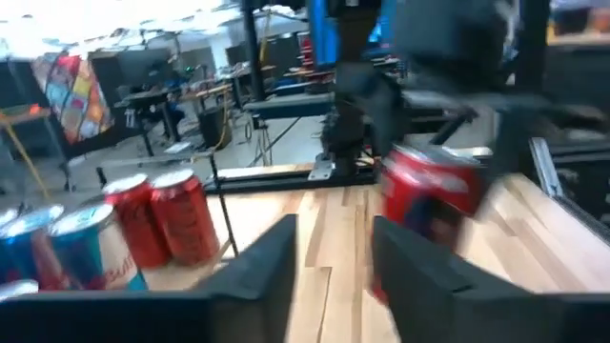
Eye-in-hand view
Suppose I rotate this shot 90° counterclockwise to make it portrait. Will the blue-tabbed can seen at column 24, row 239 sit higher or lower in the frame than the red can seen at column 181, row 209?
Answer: lower
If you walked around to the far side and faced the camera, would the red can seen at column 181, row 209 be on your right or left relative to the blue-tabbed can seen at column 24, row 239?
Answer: left
